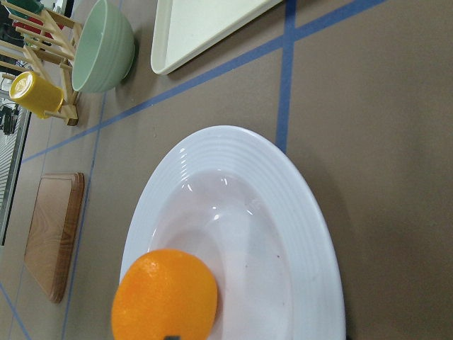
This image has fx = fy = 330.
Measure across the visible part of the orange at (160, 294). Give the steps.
Physical size ≈ 7.2 cm
Edge pixels: (115, 294), (216, 294)
Size in the image = 216 − 115 = 101 px
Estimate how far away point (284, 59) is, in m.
0.237
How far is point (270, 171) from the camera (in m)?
0.181
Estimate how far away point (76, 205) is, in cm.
53.9
